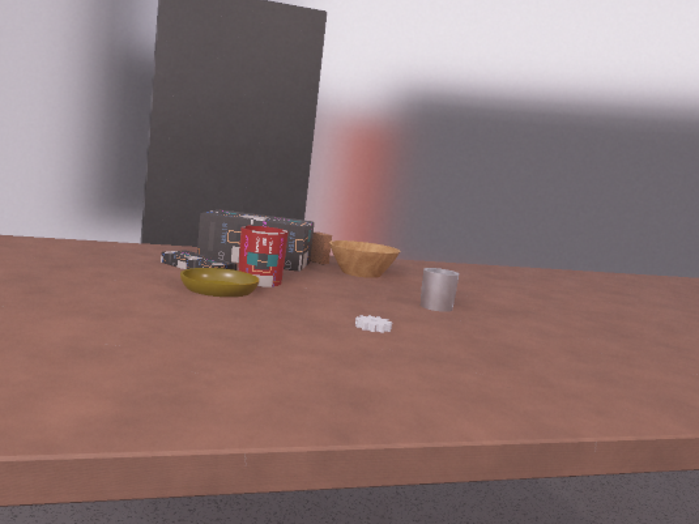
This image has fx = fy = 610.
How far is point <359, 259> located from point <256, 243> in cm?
20.7

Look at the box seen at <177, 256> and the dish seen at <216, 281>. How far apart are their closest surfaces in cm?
2.0

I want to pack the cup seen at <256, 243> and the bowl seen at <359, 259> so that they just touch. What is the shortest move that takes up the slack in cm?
12.9

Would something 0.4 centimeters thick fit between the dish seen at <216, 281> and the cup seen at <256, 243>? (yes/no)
yes

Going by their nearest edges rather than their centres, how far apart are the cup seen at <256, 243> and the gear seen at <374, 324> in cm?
17.7

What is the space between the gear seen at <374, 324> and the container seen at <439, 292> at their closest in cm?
12.8

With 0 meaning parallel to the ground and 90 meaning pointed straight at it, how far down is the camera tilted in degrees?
9

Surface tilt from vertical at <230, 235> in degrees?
0

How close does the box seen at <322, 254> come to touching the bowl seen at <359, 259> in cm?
2.1

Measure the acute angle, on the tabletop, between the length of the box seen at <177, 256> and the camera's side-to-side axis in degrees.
33

